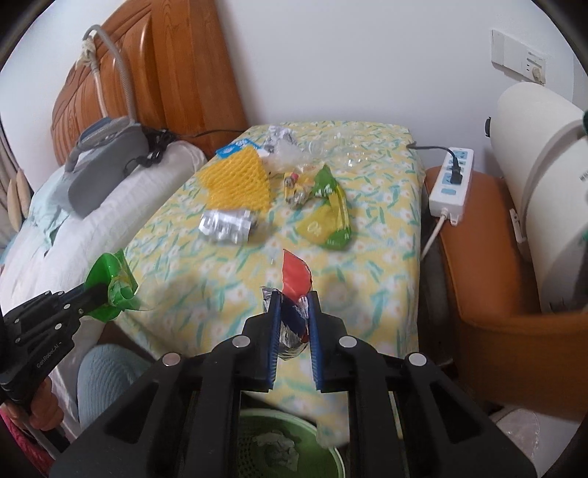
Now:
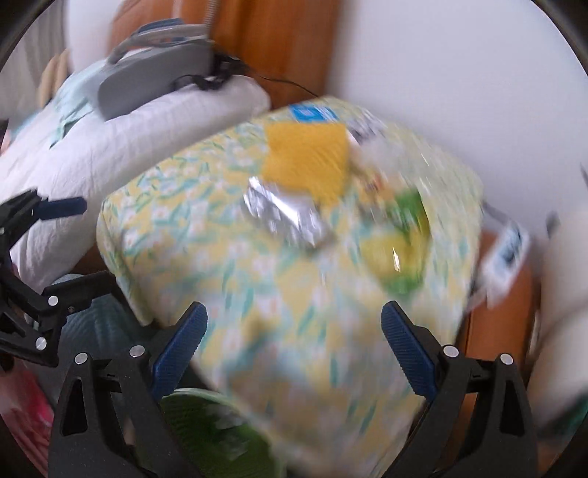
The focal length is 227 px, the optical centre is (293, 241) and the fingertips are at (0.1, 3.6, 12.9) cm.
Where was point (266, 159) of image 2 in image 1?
[210, 198]
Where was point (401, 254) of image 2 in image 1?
[329, 218]
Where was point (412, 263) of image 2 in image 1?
[339, 219]
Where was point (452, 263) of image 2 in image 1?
[385, 204]
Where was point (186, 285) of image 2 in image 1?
[178, 305]
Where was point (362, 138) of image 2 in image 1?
[274, 149]
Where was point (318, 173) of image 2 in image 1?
[247, 191]
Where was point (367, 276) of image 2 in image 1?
[307, 245]
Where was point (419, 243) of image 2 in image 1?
[338, 202]
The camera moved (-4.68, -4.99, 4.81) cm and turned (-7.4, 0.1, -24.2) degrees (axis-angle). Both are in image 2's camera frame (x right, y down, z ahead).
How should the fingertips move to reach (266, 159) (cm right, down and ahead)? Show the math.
Match in image 1: (210, 198)
Lens distortion: too large to triangulate
Depth by eye ≈ 24.4 cm
Right of the camera ≈ -3.0 cm
Down from the camera ≈ -9.3 cm
Offset = (right, down, depth) − fingertips = (-3.0, -9.3, 24.4) − (0.1, 3.6, 12.9) = (-3.1, -12.9, 11.5) cm
Between the fingers? no
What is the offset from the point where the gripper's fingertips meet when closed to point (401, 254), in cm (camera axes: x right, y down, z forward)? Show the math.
Match in image 1: (329, 218)
Lens distortion: too large to triangulate
Depth by eye ≈ 19.1 cm
Right of the camera ≈ 9.9 cm
Down from the camera ≈ 1.2 cm
Offset = (right, down, depth) − fingertips = (9.9, 1.2, 19.1) − (0.1, 3.6, 12.9) = (9.8, -2.4, 6.2) cm
Between the fingers? no
